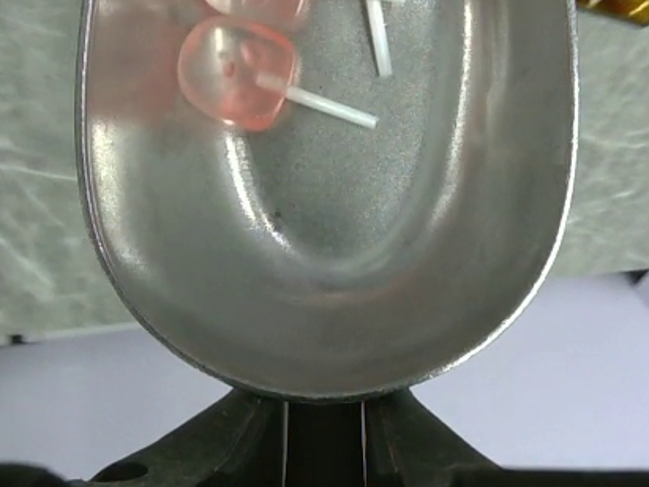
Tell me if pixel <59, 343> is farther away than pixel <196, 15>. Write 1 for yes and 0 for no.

1

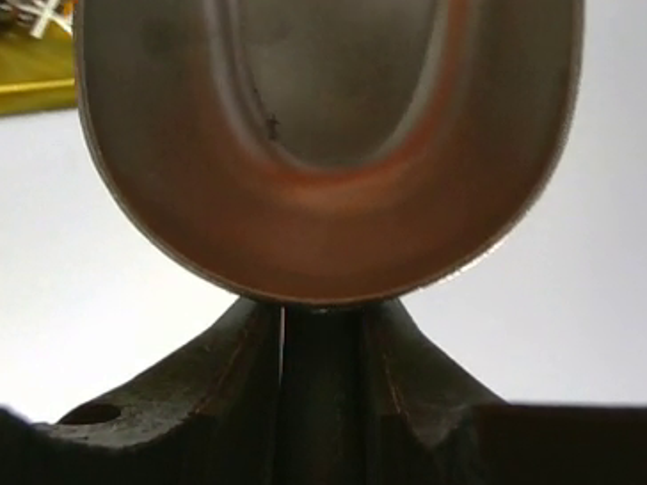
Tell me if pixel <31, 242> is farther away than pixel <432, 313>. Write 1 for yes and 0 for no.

0

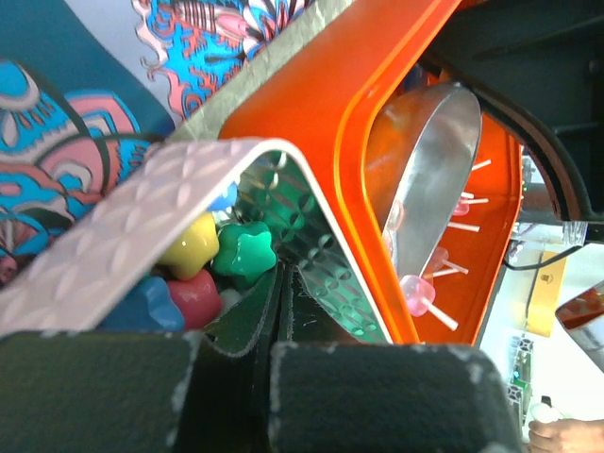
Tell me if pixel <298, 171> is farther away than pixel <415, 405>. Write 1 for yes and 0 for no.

1

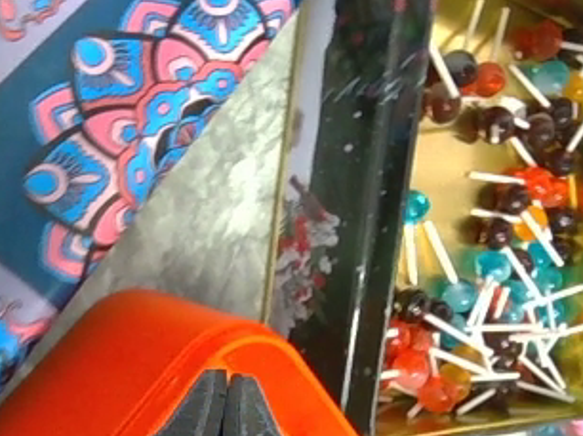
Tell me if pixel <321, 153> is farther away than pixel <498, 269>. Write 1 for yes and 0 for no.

0

